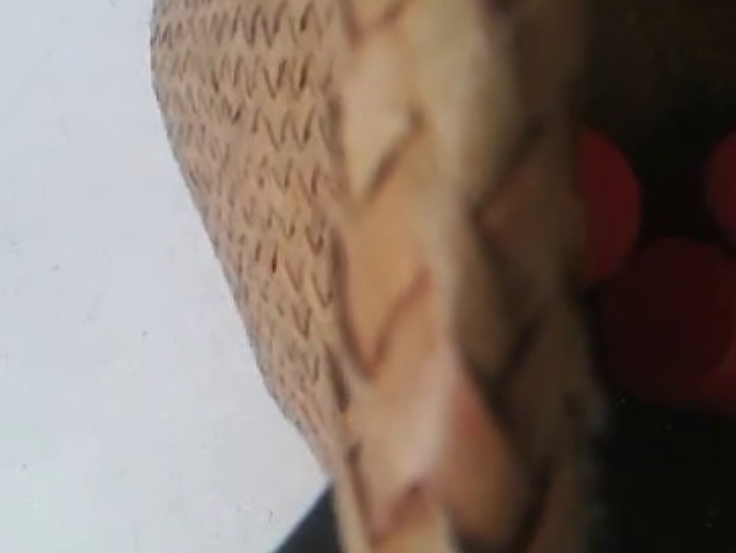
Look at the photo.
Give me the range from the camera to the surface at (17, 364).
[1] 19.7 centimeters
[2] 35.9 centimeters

2

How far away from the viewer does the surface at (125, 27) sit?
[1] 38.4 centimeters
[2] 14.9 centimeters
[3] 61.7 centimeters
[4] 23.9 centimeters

1

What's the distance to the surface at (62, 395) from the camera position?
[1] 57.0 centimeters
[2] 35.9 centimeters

2

